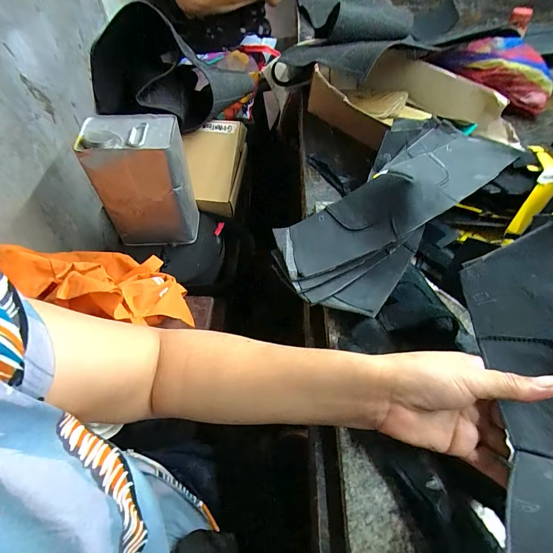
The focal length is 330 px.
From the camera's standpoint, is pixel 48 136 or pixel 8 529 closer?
pixel 8 529

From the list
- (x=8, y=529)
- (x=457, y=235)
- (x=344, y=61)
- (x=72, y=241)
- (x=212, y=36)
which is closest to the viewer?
(x=8, y=529)

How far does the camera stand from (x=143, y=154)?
0.53 meters

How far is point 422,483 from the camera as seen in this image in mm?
259

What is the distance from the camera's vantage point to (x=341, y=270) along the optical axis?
37.4 cm

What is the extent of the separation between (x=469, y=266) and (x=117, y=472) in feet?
1.04

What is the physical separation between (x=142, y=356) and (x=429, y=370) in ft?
0.75

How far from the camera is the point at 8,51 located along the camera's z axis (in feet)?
1.75

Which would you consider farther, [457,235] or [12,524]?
[457,235]

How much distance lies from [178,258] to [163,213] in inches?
3.94

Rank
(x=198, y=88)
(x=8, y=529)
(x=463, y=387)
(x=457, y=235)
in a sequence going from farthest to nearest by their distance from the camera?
(x=198, y=88) > (x=457, y=235) > (x=463, y=387) > (x=8, y=529)

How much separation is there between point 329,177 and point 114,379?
0.42 m

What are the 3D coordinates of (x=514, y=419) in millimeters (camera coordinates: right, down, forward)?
(173, 104, 239)

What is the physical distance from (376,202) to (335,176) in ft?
0.52

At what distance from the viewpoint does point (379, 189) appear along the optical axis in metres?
0.38

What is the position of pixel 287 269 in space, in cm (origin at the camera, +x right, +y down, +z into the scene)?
(1.2, -0.7, 36.8)

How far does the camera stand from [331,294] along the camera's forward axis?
1.193 ft

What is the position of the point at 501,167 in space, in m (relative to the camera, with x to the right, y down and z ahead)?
(0.276, -0.133, 0.404)

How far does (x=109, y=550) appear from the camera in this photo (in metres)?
0.18

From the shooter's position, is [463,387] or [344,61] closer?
[463,387]

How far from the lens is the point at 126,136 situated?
0.57 metres

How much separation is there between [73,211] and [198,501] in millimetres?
603

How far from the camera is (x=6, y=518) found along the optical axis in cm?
15.3
